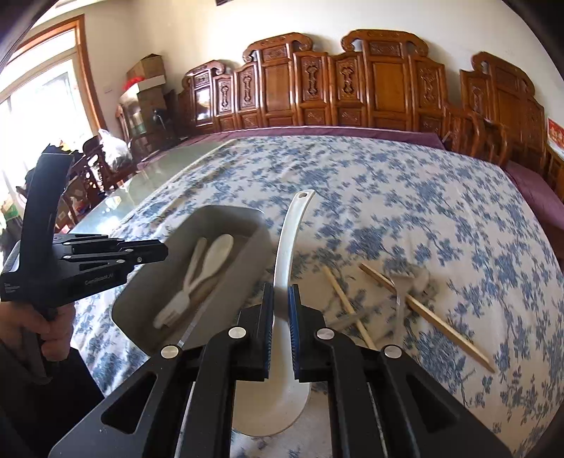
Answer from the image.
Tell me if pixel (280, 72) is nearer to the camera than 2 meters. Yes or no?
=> yes
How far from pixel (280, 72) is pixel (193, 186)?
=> Approximately 1.146 meters.
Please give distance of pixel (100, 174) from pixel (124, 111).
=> The distance is about 0.671 meters.
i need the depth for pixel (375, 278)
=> Approximately 0.222 meters.
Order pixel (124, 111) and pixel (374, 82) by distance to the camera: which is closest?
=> Closer: pixel (374, 82)
